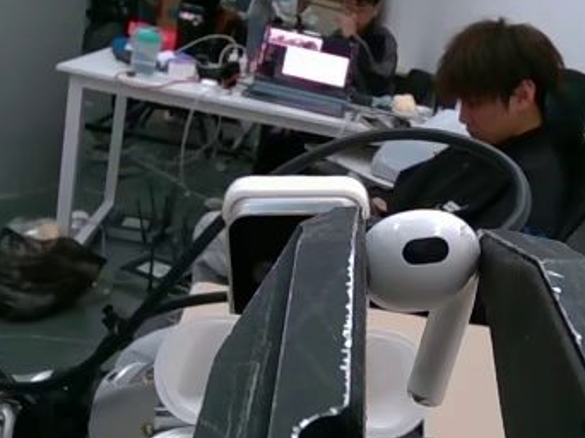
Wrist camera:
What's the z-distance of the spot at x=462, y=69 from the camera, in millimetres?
approximately 1170 mm
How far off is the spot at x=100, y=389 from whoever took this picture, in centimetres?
approximately 33.0 cm
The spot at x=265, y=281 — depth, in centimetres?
approximately 7.8 cm
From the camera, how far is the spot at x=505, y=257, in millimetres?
approximately 89 mm
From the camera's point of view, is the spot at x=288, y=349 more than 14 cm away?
no
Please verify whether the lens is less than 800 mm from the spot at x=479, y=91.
no
